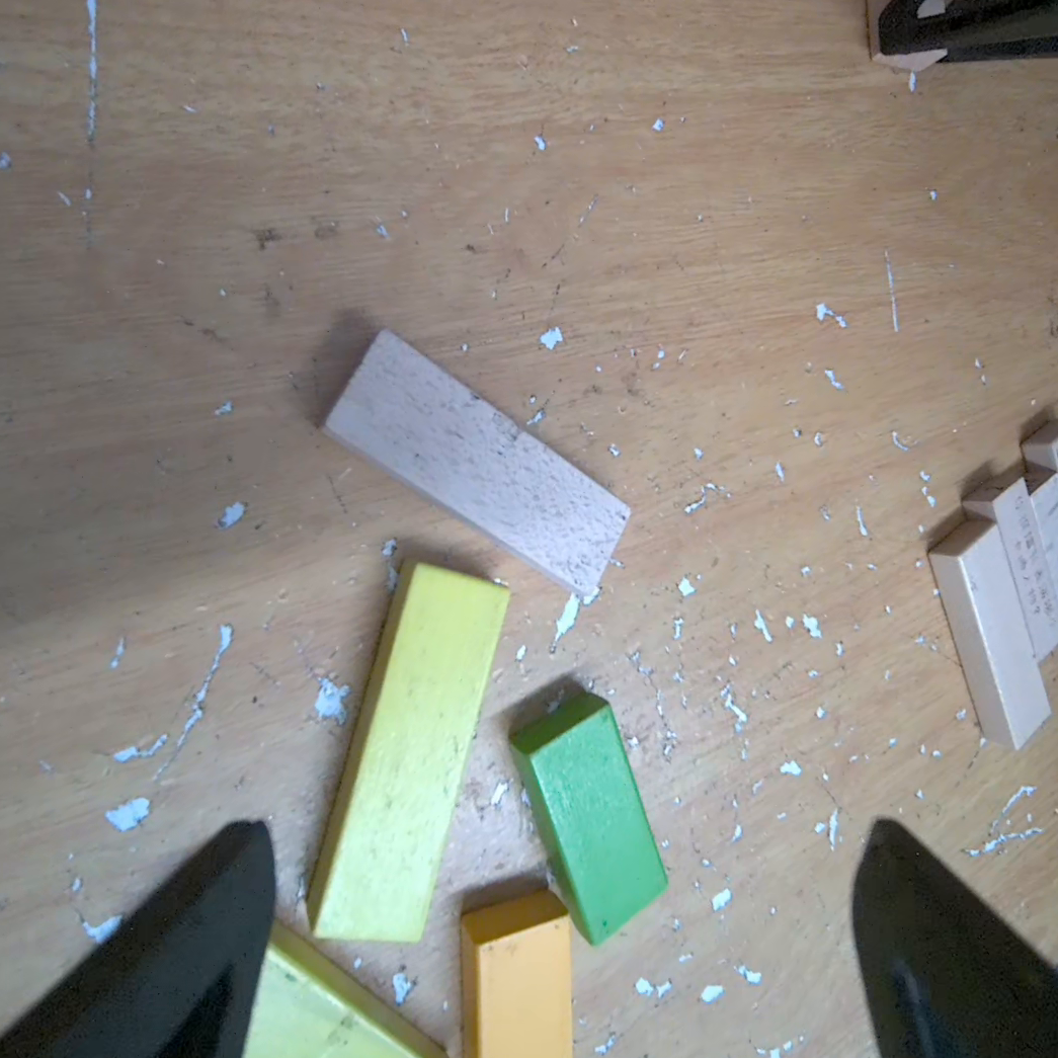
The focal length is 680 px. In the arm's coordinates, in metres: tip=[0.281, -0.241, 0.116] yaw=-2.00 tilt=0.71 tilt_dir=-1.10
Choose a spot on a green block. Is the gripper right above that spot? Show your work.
Green block: at (588, 813)
Where the gripper would land: (380, 701)
Error right in the image ~ 0.061 m
Error up in the image ~ -0.037 m
Image right, in the arm's axes = (cos(yaw), sin(yaw)) = (cos(-2.00), sin(-2.00)) = (-0.416, -0.909)
Image up, in the arm's axes = (-sin(yaw), cos(yaw)) = (0.909, -0.416)
Move = error right * image right + error up * image up = 0.061 * (-0.416, -0.909) + (-0.037) * (0.909, -0.416) = (-0.059, -0.040) m
Goal = tip + move = (0.281, -0.241) + (-0.059, -0.040) = (0.222, -0.281) m
Length of the move = sqrt((-0.059)**2 + (-0.040)**2) = 0.071 m
Lined up (within 0.02 m)? 0.071 >= 0.02, so no
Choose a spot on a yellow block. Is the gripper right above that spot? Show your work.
Yellow block: at (412, 751)
Where the gripper would land: (380, 701)
Error right in the image ~ 0.008 m
Error up in the image ~ -0.013 m
Image right, in the arm's axes = (cos(yaw), sin(yaw)) = (cos(-2.00), sin(-2.00)) = (-0.416, -0.909)
Image up, in the arm's axes = (-sin(yaw), cos(yaw)) = (0.909, -0.416)
Move = error right * image right + error up * image up = 0.008 * (-0.416, -0.909) + (-0.013) * (0.909, -0.416) = (-0.015, -0.002) m
Goal = tip + move = (0.281, -0.241) + (-0.015, -0.002) = (0.266, -0.243) m
Length of the move = sqrt((-0.015)**2 + (-0.002)**2) = 0.015 m
Lined up (within 0.02 m)? 0.015 < 0.02, so yes
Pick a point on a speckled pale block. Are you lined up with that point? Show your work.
Speckled pale block: at (480, 462)
Where the gripper would land: (380, 701)
Error right in the image ~ 0.026 m
Error up in the image ~ 0.059 m
Image right, in the arm's axes = (cos(yaw), sin(yaw)) = (cos(-2.00), sin(-2.00)) = (-0.416, -0.909)
Image up, in the arm's axes = (-sin(yaw), cos(yaw)) = (0.909, -0.416)
Move = error right * image right + error up * image up = 0.026 * (-0.416, -0.909) + 0.059 * (0.909, -0.416) = (0.043, -0.048) m
Goal = tip + move = (0.281, -0.241) + (0.043, -0.048) = (0.324, -0.289) m
Length of the move = sqrt(0.043**2 + (-0.048)**2) = 0.064 m
Lined up (within 0.02 m)? 0.064 >= 0.02, so no
